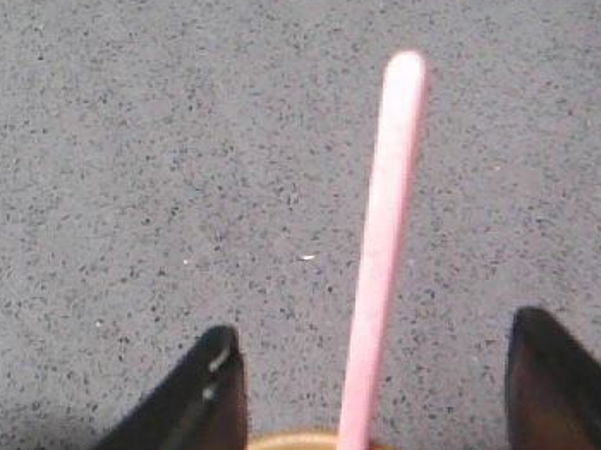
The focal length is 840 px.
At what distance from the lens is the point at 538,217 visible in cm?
36.1

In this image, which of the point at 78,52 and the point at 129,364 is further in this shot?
the point at 78,52

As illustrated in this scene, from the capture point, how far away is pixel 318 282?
361 mm

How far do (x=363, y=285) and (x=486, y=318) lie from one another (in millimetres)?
177

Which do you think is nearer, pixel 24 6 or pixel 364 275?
pixel 364 275

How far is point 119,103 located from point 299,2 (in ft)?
0.356

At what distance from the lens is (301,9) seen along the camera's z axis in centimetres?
44.4

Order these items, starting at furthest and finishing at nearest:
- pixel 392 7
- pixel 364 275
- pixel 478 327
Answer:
pixel 392 7, pixel 478 327, pixel 364 275

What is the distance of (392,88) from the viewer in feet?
0.506

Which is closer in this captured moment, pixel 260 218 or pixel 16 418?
pixel 16 418

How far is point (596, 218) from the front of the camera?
357mm

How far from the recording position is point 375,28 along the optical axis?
0.431 metres

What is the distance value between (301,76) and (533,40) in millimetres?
118

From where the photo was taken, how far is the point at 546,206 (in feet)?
1.192

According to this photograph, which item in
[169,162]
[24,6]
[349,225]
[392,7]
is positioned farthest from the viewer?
[24,6]

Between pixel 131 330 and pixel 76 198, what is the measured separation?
0.249 ft

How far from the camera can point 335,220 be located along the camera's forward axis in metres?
0.375

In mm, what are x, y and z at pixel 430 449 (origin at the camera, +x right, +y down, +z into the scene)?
(48, 82, 319)

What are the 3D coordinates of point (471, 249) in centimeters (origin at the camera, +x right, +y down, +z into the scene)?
(7.3, 1.1, 35.8)

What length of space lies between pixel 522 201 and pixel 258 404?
0.141m

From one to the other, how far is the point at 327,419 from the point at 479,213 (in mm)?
110

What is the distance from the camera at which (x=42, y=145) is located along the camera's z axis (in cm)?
42.1

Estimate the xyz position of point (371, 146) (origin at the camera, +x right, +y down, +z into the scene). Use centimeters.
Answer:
(3.3, -3.6, 39.2)
